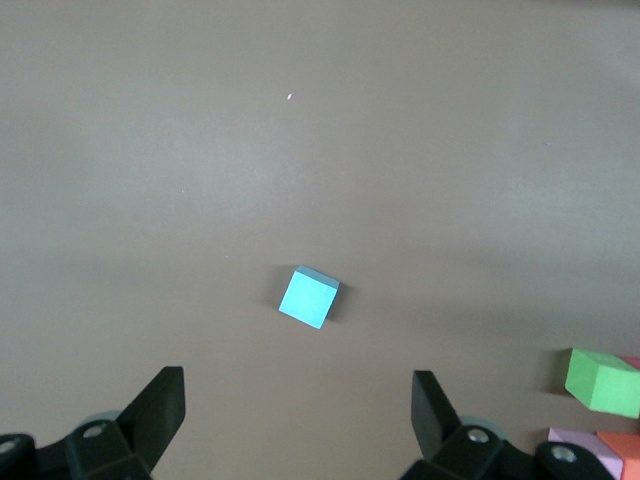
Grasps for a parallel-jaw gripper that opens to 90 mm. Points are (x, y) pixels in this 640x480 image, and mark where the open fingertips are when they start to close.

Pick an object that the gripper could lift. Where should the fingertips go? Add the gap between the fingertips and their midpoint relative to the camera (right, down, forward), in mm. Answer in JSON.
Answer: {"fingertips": [[283, 282], [337, 306]], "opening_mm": 82, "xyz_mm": [-18, 70, 540]}

